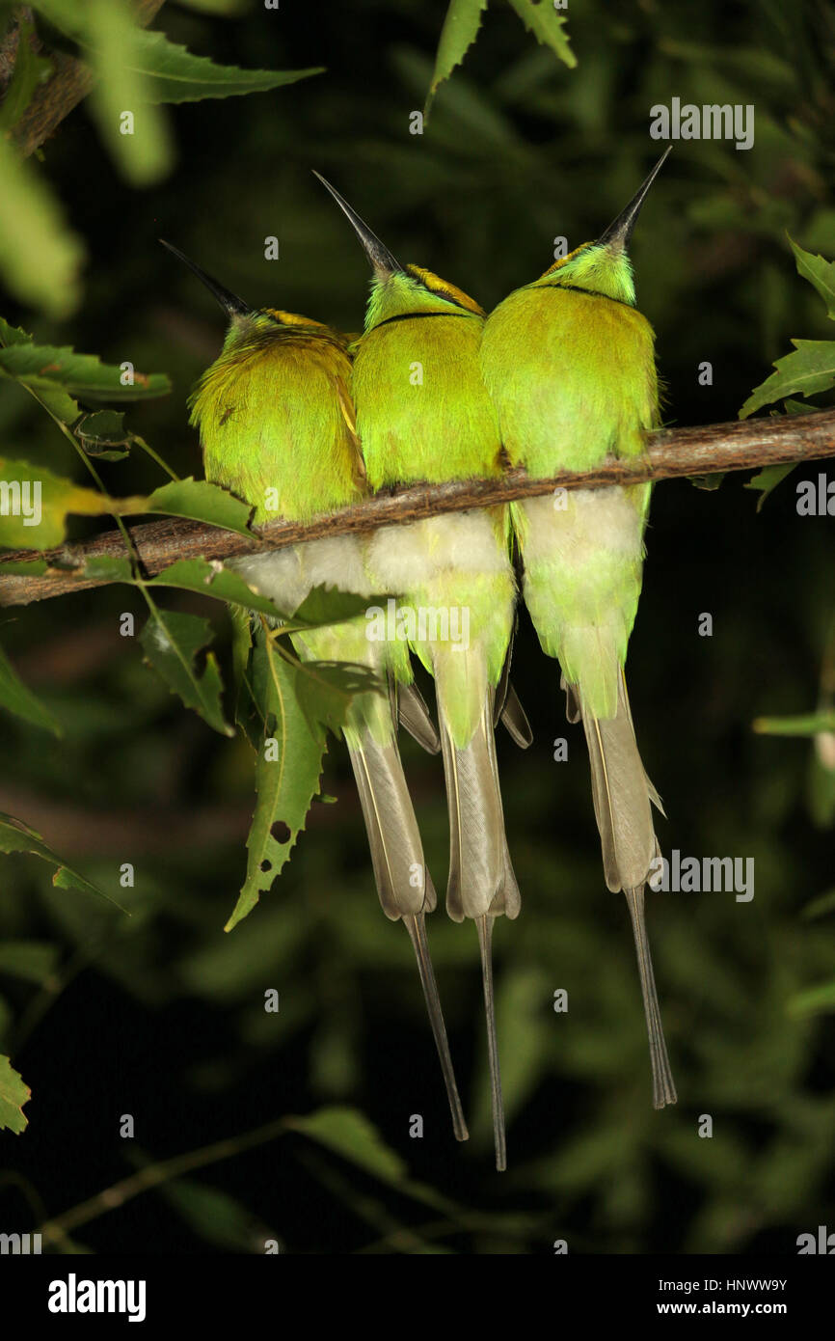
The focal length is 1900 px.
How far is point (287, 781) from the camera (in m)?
0.422
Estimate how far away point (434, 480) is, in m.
0.472
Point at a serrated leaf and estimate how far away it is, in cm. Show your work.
Position in the image: (277, 774)
Endpoints: (230, 929), (271, 640)
Span in the image = sqrt((271 - 230)**2 + (929 - 640)**2) = 292 px
Real span ~ 6.5 cm
Depth = focal length * real span / span in the image = 1900 * 6.5 / 292 = 42.3 cm
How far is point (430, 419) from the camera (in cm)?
47.1
